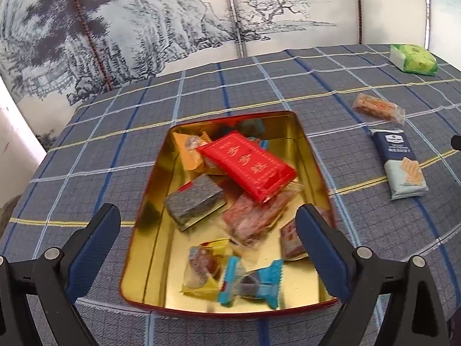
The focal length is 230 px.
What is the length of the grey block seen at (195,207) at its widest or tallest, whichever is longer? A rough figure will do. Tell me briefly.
It's 2 inches long.
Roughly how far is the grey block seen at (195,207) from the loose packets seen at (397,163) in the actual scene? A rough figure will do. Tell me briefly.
Estimated: 10 inches.
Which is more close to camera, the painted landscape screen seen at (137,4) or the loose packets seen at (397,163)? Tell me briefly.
The loose packets is closer to the camera.
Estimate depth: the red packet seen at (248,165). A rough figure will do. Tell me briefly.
Looks like 9 inches.
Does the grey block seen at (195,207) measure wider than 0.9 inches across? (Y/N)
Y
